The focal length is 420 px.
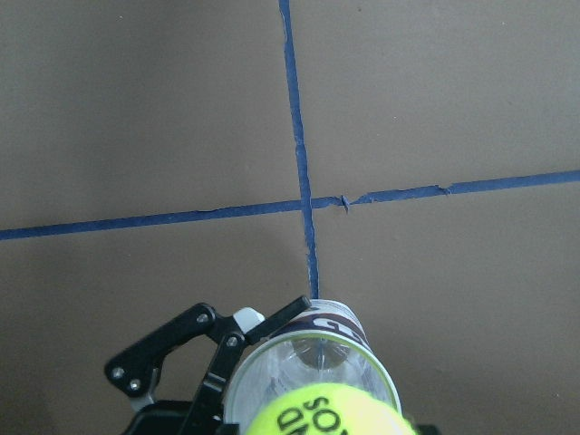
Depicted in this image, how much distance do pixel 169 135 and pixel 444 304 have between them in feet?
1.02

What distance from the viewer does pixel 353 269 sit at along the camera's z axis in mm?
395

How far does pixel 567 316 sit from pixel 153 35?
1.575 ft

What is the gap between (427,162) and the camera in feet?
1.31

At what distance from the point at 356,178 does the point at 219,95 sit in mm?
158

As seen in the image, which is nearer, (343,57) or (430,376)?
(430,376)

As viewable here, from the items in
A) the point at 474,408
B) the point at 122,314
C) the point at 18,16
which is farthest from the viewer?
the point at 18,16

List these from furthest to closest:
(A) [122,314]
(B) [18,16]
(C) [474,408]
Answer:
(B) [18,16], (A) [122,314], (C) [474,408]

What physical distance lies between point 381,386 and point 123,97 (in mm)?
370

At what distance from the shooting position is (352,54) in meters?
0.41

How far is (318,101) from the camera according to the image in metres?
0.41

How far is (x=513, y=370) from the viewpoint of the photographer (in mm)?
380

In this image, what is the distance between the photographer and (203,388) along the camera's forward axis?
19.6 cm

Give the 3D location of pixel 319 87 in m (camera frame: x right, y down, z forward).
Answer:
(0.028, -0.126, 0.410)

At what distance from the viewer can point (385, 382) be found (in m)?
0.19

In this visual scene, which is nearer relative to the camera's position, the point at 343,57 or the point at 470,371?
the point at 470,371

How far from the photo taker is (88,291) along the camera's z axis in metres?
0.41

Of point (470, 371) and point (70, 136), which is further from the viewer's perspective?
point (70, 136)

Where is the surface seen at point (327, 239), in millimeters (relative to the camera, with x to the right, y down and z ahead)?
(35, 22, 399)

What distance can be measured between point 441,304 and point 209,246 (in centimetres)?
22.5

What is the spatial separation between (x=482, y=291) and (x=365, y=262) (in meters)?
0.11

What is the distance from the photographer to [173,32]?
0.42 meters

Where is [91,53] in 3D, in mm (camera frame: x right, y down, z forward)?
(-205, -167, 428)
